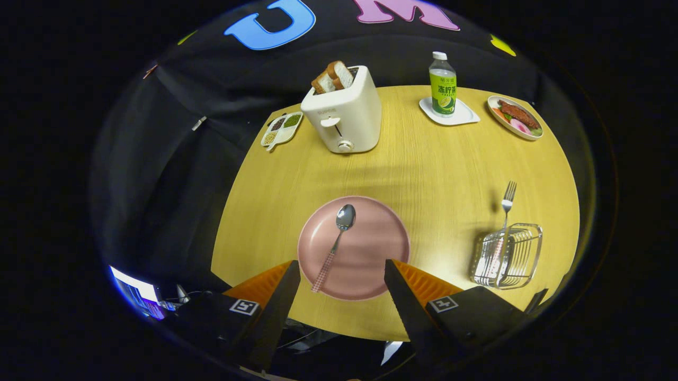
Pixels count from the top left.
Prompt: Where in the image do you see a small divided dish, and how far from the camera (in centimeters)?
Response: [281, 128], 55.5 cm

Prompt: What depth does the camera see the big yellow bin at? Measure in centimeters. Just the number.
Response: Not in view

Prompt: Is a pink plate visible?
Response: Yes

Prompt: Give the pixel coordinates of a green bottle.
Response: [442, 84]

